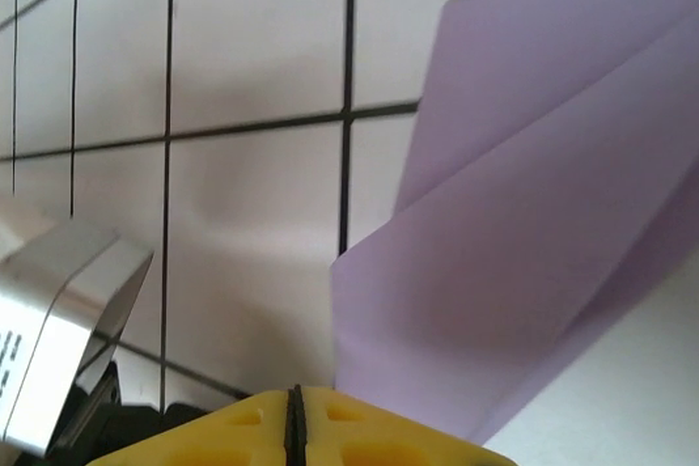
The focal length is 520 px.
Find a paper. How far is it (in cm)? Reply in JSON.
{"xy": [551, 200], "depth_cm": 11.8}
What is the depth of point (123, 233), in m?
0.256
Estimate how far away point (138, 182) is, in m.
0.247
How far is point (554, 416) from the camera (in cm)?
11.8
